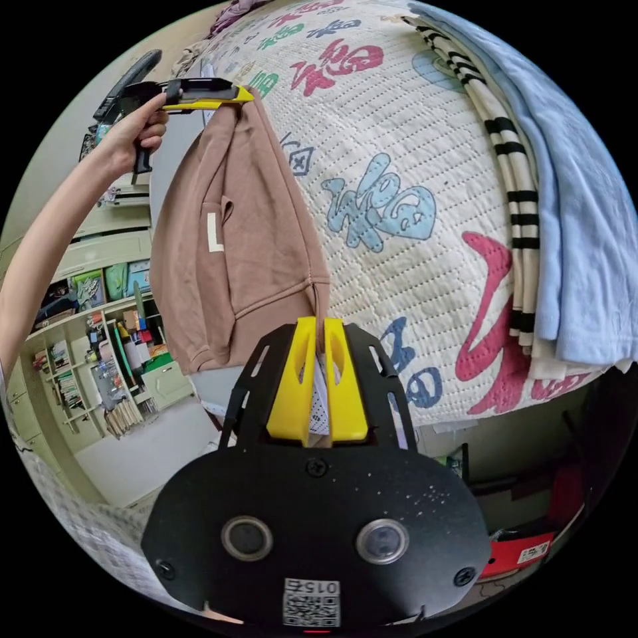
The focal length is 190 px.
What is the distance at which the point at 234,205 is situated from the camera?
21.3cm

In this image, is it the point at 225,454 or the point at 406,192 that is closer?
the point at 225,454

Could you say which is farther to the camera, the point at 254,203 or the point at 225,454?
the point at 254,203

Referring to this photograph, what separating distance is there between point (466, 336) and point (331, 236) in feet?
0.55

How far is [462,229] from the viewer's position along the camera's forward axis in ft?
0.40

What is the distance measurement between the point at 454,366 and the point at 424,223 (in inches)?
5.42

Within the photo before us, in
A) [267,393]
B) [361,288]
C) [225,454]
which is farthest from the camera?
[361,288]

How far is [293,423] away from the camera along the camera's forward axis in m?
0.06

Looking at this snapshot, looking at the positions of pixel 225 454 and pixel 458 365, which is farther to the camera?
pixel 458 365

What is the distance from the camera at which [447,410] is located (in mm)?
169

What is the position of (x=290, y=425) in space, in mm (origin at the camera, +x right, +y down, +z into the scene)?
(-11, 36, 62)

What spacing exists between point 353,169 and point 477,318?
0.18m

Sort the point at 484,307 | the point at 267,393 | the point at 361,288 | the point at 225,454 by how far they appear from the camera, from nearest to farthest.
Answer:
the point at 225,454 < the point at 267,393 < the point at 484,307 < the point at 361,288

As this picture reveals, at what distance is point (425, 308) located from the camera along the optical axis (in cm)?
16.0

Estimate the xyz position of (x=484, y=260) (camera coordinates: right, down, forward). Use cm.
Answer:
(14.3, -5.6, 12.0)

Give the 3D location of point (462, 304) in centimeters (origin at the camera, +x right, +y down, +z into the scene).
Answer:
(12.7, -1.9, 14.0)

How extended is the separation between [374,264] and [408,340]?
83 mm

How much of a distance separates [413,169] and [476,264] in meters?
0.10

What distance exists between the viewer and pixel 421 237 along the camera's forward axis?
0.14m

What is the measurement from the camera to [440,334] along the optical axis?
158 mm

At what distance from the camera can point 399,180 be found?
0.435ft

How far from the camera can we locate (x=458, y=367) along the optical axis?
0.15 meters

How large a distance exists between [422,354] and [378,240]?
119 millimetres
